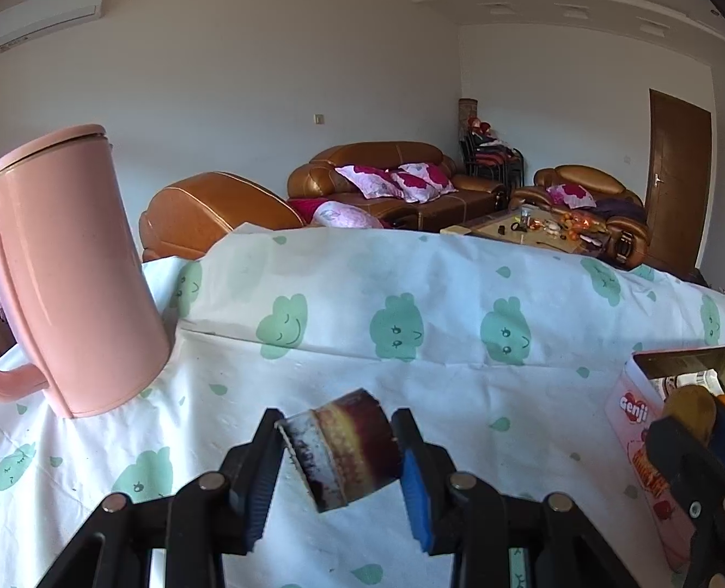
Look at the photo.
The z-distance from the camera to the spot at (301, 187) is 241.7 cm.
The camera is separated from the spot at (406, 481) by 8.7 cm.
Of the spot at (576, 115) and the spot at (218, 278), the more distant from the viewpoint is the spot at (576, 115).
